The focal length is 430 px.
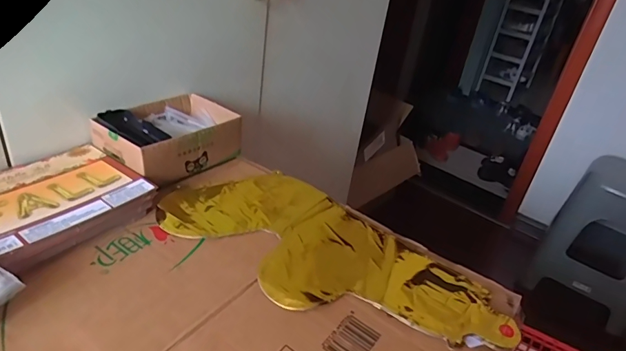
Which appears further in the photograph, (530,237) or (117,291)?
(530,237)

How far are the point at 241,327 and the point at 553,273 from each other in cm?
183.0

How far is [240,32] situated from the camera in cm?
84.2

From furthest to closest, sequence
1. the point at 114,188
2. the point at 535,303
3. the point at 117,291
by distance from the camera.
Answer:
the point at 535,303, the point at 114,188, the point at 117,291

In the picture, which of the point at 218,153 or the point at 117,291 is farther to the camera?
the point at 218,153

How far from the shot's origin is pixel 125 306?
0.424 metres

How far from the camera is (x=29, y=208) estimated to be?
49.3 cm

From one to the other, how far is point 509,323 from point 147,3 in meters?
0.798

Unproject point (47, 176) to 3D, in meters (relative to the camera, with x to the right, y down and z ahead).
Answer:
(-0.341, 0.001, 0.552)

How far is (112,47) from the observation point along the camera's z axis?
0.858 m

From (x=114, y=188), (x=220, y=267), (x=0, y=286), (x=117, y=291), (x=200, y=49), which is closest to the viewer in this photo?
(x=0, y=286)

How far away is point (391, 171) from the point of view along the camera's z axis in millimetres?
1958

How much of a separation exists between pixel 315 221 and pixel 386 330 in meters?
0.179

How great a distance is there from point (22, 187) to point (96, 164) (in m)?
0.091

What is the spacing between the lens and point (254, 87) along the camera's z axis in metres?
0.938

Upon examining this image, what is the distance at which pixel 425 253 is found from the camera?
57.2 centimetres

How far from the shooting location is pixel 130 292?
1.443 ft

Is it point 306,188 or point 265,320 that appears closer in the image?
point 265,320

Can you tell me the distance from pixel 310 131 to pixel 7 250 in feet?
3.240

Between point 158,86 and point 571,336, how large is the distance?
183.6cm

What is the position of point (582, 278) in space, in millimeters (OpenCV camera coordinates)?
(1100, 420, 1751)

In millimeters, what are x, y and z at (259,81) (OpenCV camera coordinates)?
(-115, -203, 925)

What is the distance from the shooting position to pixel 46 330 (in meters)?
0.393
